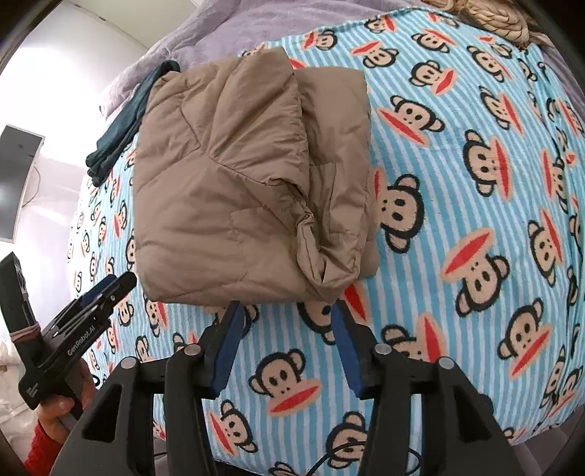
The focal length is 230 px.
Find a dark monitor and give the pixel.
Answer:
(14, 182)

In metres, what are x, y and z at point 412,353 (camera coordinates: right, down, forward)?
(0.120, 0.099, 0.173)

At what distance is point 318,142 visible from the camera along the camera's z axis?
160 millimetres

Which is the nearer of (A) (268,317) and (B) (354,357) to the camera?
(B) (354,357)

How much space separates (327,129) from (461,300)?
0.637 feet

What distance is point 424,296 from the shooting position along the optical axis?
17.6cm

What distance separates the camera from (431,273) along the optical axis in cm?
17.7

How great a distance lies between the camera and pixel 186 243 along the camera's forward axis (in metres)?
0.17

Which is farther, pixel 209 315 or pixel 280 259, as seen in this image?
pixel 209 315

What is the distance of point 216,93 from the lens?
170 mm

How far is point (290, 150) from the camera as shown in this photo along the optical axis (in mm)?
156

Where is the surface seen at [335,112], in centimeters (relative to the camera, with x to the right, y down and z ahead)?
(4.0, -11.2, 15.5)

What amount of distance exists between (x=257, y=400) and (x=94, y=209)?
68.3 centimetres

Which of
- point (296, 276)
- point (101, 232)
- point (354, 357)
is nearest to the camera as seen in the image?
point (354, 357)

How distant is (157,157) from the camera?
196mm

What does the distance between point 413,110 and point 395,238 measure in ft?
0.56

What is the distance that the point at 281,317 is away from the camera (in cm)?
23.4

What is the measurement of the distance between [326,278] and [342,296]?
78 mm
